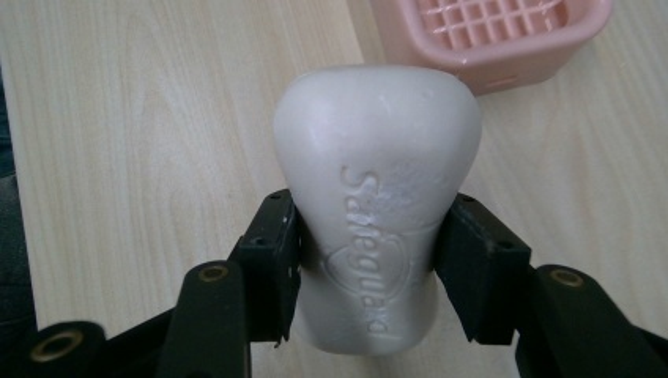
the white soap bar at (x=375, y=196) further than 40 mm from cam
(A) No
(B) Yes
(B) Yes
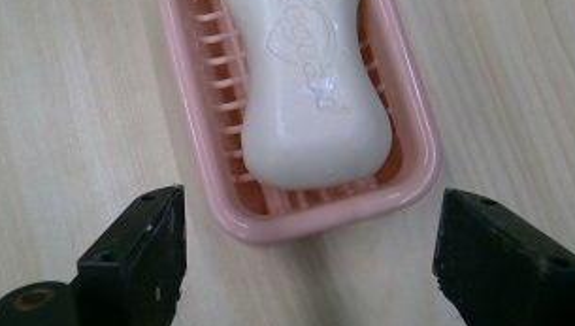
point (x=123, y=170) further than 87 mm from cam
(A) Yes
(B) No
(A) Yes
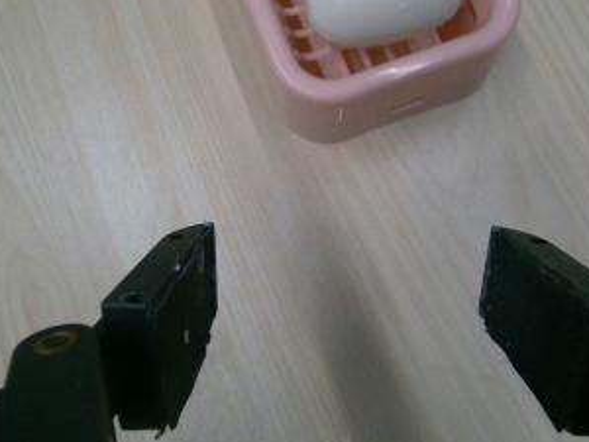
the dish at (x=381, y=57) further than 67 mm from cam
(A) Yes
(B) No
(A) Yes
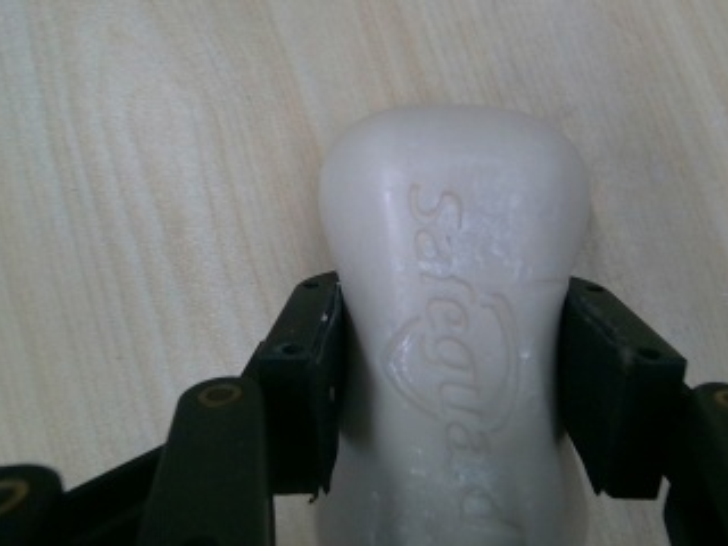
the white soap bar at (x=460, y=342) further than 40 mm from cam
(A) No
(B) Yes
(B) Yes
